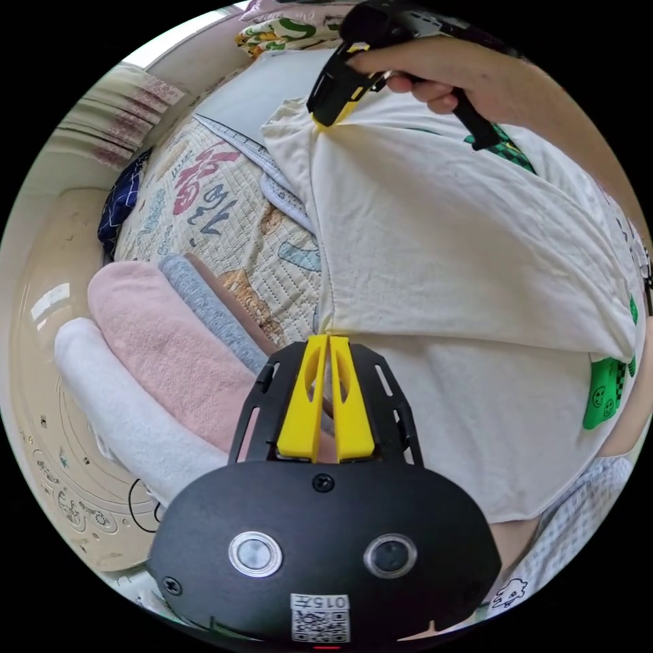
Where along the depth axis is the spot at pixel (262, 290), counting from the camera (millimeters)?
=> 251 millimeters
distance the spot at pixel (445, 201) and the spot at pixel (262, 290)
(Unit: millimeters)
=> 246 millimeters
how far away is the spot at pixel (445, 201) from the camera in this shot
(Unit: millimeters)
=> 145 millimeters
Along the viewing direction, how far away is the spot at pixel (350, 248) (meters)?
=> 0.177 meters
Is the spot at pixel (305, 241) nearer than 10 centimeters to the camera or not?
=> no
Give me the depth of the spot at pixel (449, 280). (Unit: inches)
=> 6.2 inches
